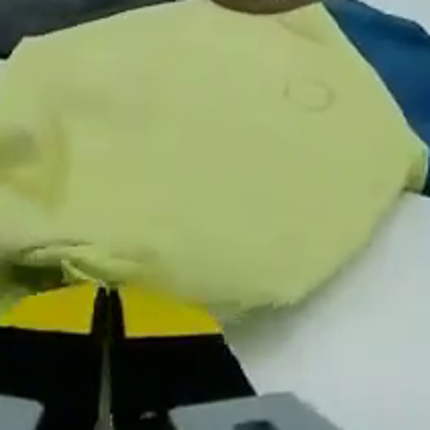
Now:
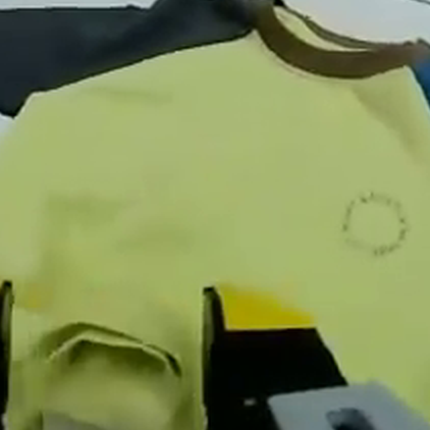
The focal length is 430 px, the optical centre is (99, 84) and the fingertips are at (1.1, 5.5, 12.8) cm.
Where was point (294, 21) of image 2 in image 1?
out of view
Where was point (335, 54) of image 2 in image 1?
out of view
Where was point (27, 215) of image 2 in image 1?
[31, 111]
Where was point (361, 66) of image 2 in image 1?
[284, 5]
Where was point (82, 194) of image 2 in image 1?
[72, 97]
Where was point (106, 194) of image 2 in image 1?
[96, 92]
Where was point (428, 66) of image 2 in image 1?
[338, 4]
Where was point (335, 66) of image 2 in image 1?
[264, 7]
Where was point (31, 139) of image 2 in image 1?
[26, 66]
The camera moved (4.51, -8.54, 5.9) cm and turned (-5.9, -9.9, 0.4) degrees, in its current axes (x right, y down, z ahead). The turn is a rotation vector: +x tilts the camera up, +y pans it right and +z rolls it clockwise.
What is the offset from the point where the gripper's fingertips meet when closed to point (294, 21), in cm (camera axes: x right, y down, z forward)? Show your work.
Same point in image 1: out of view, so can't triangulate
Depth ≈ 27.8 cm
Right of the camera ≈ 13.7 cm
Down from the camera ≈ -4.4 cm
From the fingertips = (right, down, depth) − fingertips = (13.7, -4.4, 27.8) − (1.1, 5.5, 12.8) = (12.6, -9.9, 15.0) cm
Is that point where the fingertips would close? no
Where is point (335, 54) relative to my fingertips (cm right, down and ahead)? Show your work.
Same point in image 1: out of view, so can't triangulate
Depth ≈ 24.2 cm
Right of the camera ≈ 14.9 cm
Down from the camera ≈ -1.9 cm
From the fingertips = (right, down, depth) − fingertips = (14.9, -1.9, 24.2) − (1.1, 5.5, 12.8) = (13.8, -7.4, 11.4) cm
Is that point where the fingertips would close? no
